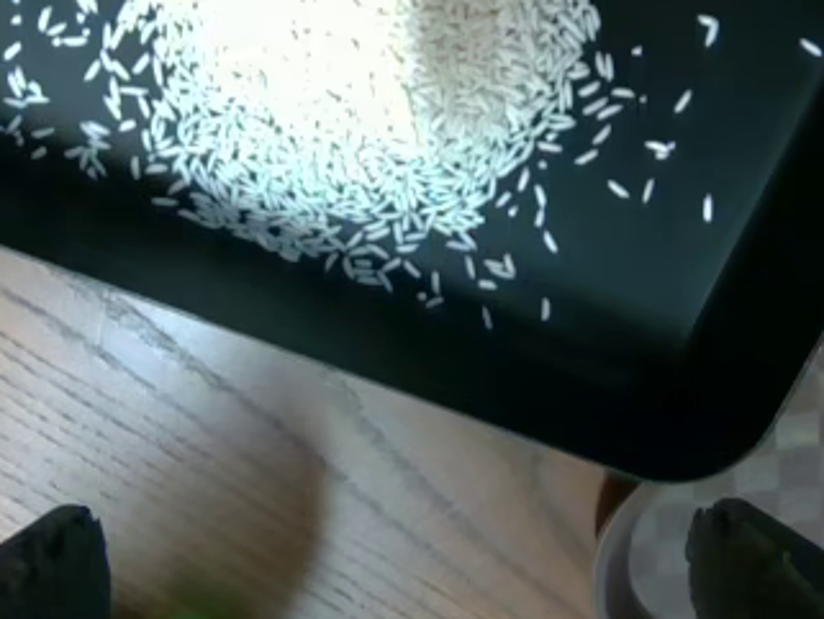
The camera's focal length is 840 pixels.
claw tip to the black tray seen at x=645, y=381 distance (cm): 16.0
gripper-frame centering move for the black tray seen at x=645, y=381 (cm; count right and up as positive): 7.3, -6.5
